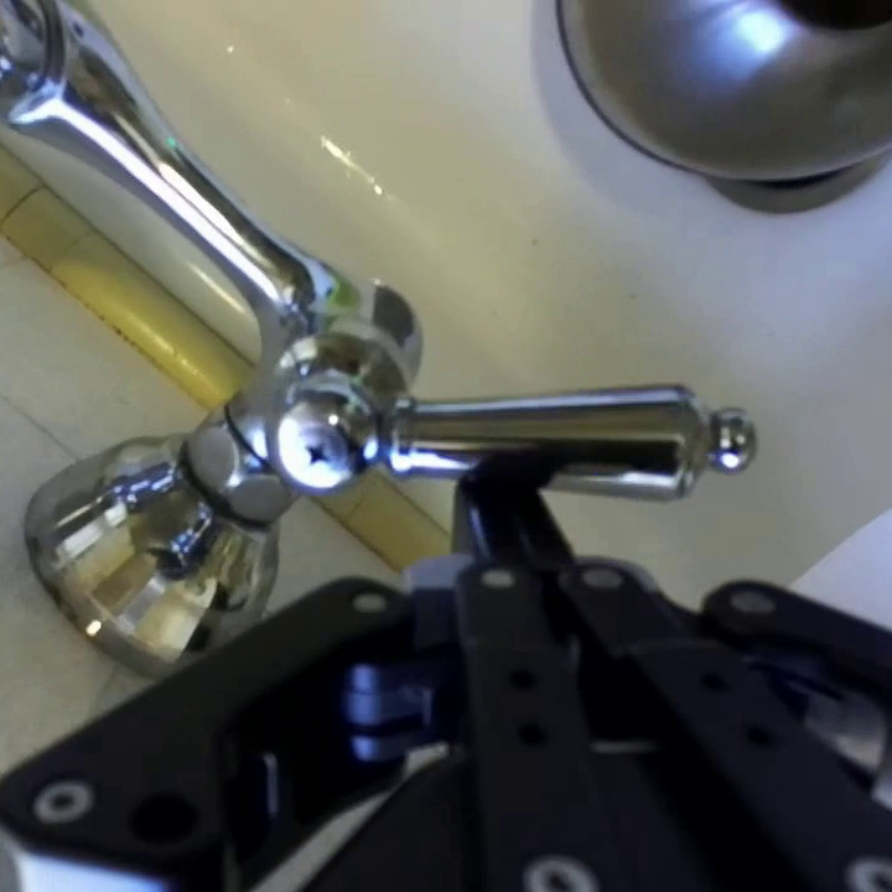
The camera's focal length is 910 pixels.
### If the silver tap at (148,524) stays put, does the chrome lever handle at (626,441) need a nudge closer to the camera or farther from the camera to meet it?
Farther.

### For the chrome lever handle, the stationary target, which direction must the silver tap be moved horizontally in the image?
Right.

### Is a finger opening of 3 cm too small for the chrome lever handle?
No.

